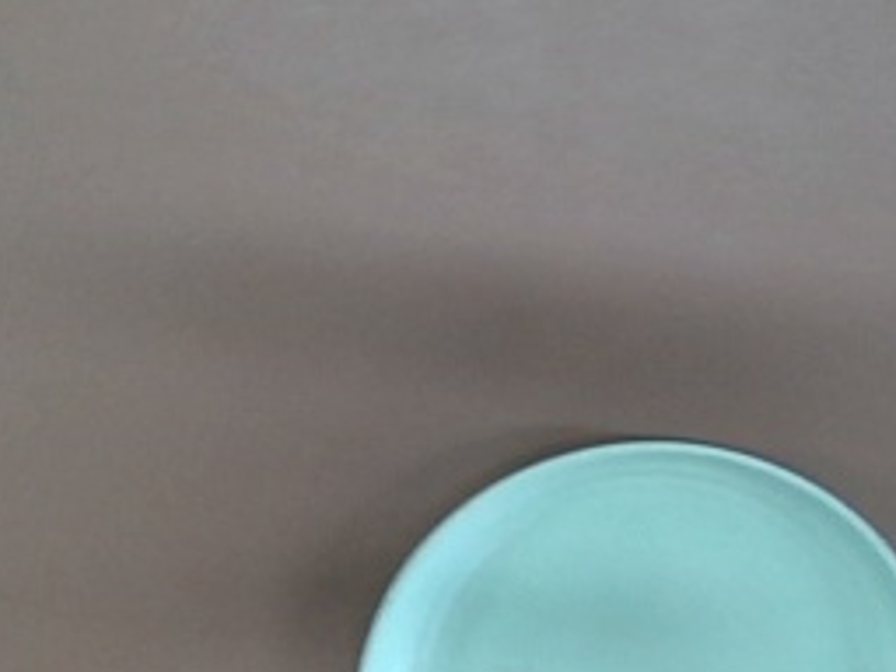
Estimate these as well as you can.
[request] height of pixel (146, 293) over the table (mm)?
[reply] 0
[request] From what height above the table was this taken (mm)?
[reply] 448
